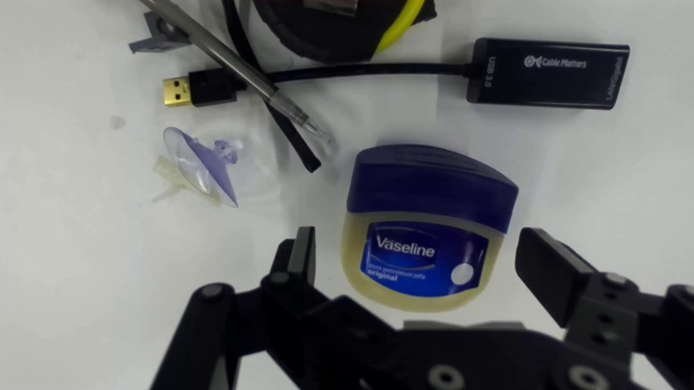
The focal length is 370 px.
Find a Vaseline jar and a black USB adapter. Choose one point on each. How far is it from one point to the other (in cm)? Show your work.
Vaseline jar: pixel (432, 201), depth ≈ 14.5 cm
Black USB adapter: pixel (538, 73), depth ≈ 15.8 cm
Difference in the image plane ≈ 7.2 cm
Depth difference = 15.8 − 14.5 = 1.3 cm
Total distance = √(difference in the image plane² + depth difference²) = √(7.2² + 1.3²) = 7.3 cm
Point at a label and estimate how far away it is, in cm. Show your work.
Pixel: (423, 258)
Edge pixels: (364, 247), (481, 271)
Apparent span = √((481 − 364)² + (271 − 247)²) = 119 px
Physical span ≈ 5.1 cm
Depth = focal length × physical span / apparent span = 370 × 5.1 / 119 = 15.9 cm
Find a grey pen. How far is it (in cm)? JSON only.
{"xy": [258, 79], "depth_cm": 15.7}
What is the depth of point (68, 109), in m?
0.176
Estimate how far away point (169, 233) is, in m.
0.198
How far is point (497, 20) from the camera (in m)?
0.164
